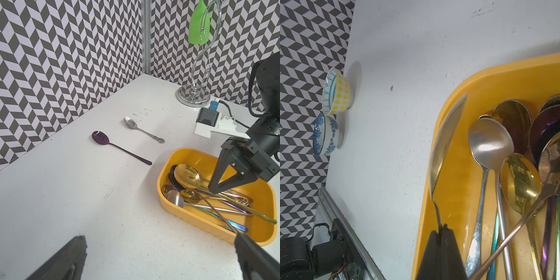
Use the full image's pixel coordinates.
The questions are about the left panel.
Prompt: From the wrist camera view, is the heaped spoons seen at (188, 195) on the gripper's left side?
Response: no

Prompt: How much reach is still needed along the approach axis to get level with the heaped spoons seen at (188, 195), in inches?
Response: approximately 8.9 inches

